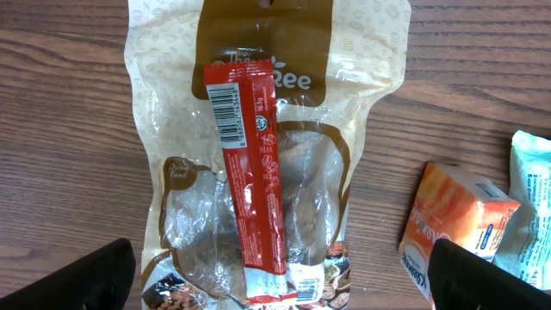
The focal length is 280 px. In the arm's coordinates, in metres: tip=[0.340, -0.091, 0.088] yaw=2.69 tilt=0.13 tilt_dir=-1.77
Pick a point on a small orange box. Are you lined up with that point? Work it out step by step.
Small orange box: pixel (456, 225)
Spot straight below the gripper: (278, 183)
Error right in the image: about 0.094 m
Error up in the image: about -0.018 m
Image right, in the arm's axes = (cos(yaw), sin(yaw)) = (cos(2.69), sin(2.69)) = (-0.900, 0.436)
Image up, in the arm's axes = (-sin(yaw), cos(yaw)) = (-0.436, -0.900)
Move = error right * image right + error up * image up = 0.094 * (-0.900, 0.436) + (-0.018) * (-0.436, -0.900) = (-0.077, 0.057) m
New position = tip + move = (0.340, -0.091) + (-0.077, 0.057) = (0.263, -0.034) m
Distance to move = sqrt((-0.077)^2 + 0.057^2) = 0.096 m
Lined up (within 0.02 m)? 0.096 >= 0.02, so no
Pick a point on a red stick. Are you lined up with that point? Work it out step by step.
Red stick: pixel (254, 182)
Spot straight below the gripper: (278, 183)
Error right in the image: about -0.013 m
Error up in the image: about 0.000 m
Image right, in the arm's axes = (cos(yaw), sin(yaw)) = (cos(2.69), sin(2.69)) = (-0.900, 0.436)
Image up, in the arm's axes = (-sin(yaw), cos(yaw)) = (-0.436, -0.900)
Move = error right * image right + error up * image up = -0.013 * (-0.900, 0.436) + 0.000 * (-0.436, -0.900) = (0.012, -0.006) m
New position = tip + move = (0.340, -0.091) + (0.012, -0.006) = (0.352, -0.097) m
Distance to move = sqrt(0.012^2 + (-0.006)^2) = 0.013 m
Lined up (within 0.02 m)? 0.013 < 0.02, so yes
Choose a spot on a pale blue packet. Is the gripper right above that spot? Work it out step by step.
Pale blue packet: pixel (534, 198)
Spot straight below the gripper: (278, 183)
Error right in the image: about 0.146 m
Error up in the image: about -0.009 m
Image right, in the arm's axes = (cos(yaw), sin(yaw)) = (cos(2.69), sin(2.69)) = (-0.900, 0.436)
Image up, in the arm's axes = (-sin(yaw), cos(yaw)) = (-0.436, -0.900)
Move = error right * image right + error up * image up = 0.146 * (-0.900, 0.436) + (-0.009) * (-0.436, -0.900) = (-0.127, 0.072) m
New position = tip + move = (0.340, -0.091) + (-0.127, 0.072) = (0.213, -0.019) m
Distance to move = sqrt((-0.127)^2 + 0.072^2) = 0.146 m
Lined up (within 0.02 m)? 0.146 >= 0.02, so no
